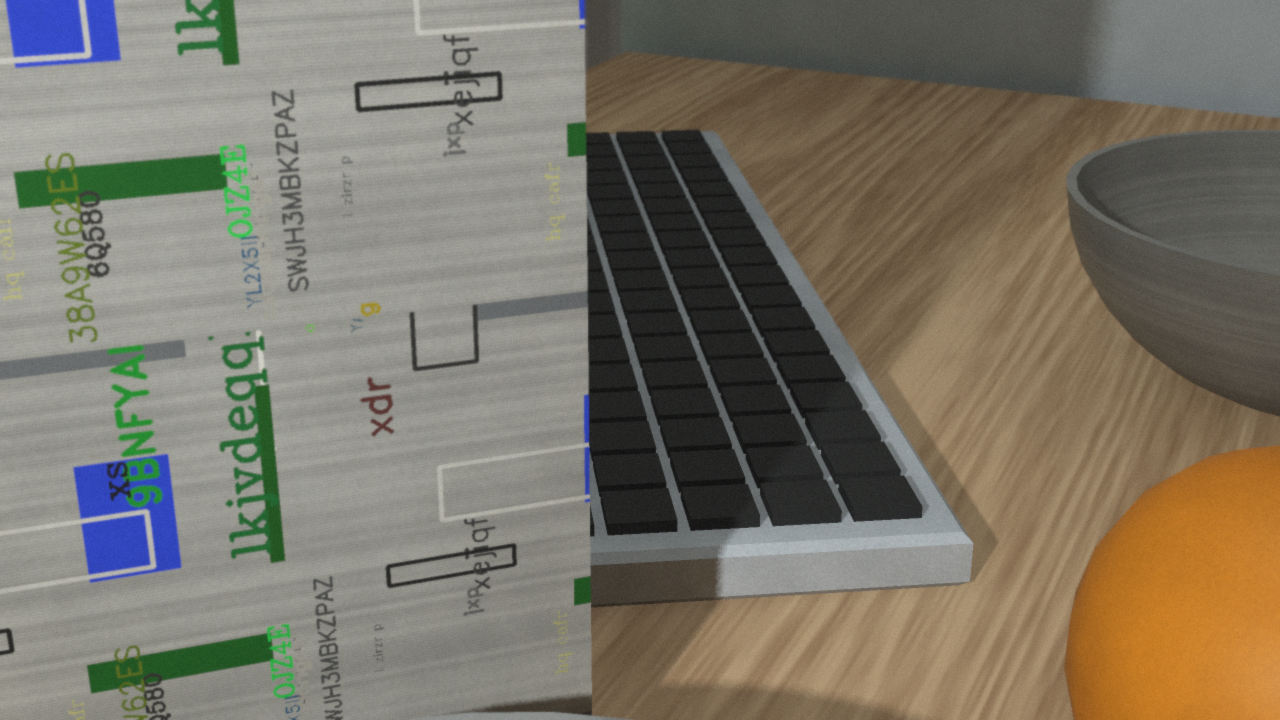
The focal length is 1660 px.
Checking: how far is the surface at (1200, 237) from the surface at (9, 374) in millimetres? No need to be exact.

about 403 millimeters

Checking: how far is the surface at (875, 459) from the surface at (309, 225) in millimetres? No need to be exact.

about 188 millimeters

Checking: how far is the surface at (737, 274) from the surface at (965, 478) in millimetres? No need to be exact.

about 123 millimeters

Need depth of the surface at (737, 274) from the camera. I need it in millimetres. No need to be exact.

about 527 millimeters

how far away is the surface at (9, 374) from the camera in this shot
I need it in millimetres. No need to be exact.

about 250 millimeters

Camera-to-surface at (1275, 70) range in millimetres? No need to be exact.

about 790 millimeters

